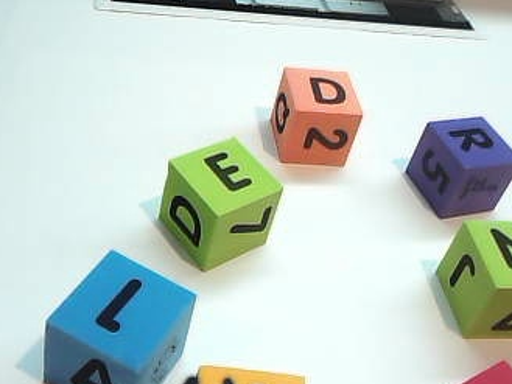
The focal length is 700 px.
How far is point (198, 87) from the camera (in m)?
0.562
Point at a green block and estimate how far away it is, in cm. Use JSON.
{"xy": [220, 195], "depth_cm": 40.3}
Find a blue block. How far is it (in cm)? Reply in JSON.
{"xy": [115, 335], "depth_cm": 32.0}
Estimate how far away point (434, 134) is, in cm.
49.9
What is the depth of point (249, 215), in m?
0.413
